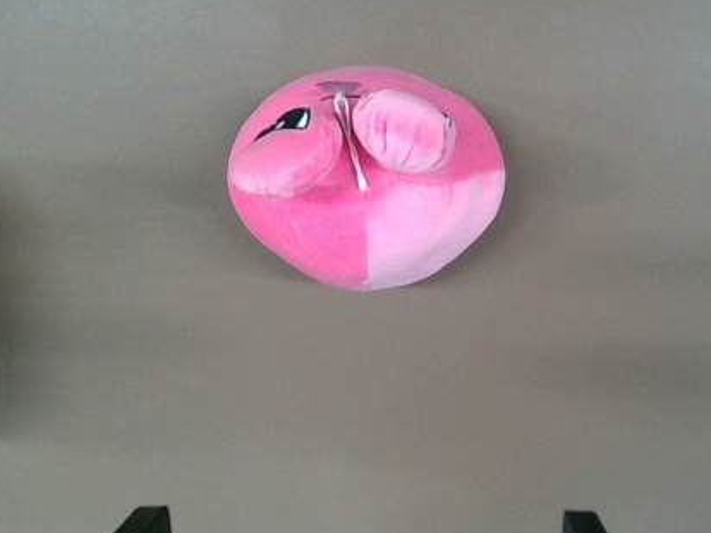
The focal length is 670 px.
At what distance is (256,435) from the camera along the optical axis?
1.987ft

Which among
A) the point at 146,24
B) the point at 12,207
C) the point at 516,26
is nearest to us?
the point at 516,26

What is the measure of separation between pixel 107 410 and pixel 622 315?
46.2cm

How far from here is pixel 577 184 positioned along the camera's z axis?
0.514 m

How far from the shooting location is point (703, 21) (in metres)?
0.472

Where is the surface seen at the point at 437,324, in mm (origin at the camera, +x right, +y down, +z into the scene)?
(70, 49, 558)

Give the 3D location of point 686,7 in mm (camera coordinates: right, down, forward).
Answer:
(243, -191, 472)

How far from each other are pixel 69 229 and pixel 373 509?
36.2cm

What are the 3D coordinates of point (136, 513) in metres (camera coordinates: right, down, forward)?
(-0.052, 0.059, 0.163)

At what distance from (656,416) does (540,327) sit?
0.135m

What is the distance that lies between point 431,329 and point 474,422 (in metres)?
0.095

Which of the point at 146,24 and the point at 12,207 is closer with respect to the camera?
the point at 146,24

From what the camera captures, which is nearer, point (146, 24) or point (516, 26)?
point (516, 26)

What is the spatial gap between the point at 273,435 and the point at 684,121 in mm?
434

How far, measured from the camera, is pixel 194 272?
1.879 ft

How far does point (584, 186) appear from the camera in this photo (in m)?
0.513

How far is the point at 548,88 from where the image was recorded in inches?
19.63

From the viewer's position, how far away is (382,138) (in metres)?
0.341

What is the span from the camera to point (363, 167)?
1.229 feet

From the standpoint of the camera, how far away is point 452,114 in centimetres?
42.3

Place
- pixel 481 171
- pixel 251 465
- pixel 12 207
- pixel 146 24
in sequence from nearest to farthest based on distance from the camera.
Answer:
pixel 481 171
pixel 146 24
pixel 12 207
pixel 251 465

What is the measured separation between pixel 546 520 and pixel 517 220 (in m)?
0.283

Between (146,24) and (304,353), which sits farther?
(304,353)
